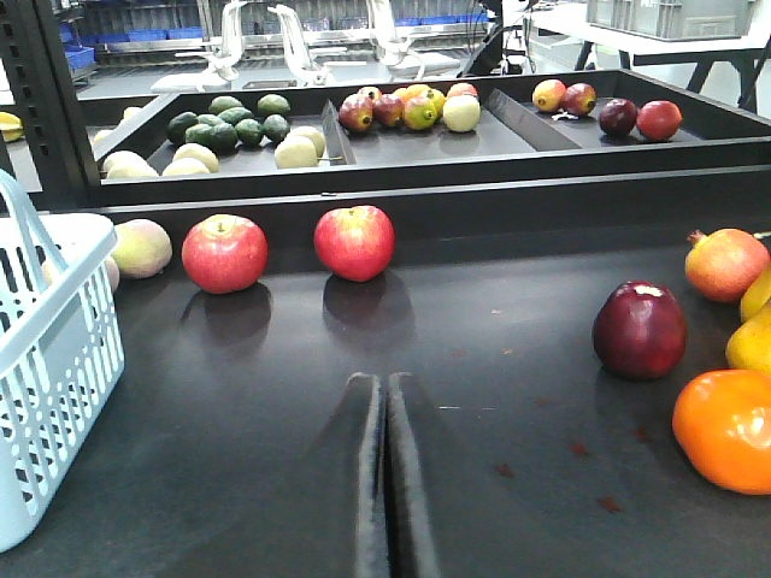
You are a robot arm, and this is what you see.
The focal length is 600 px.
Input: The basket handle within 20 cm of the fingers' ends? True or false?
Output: False
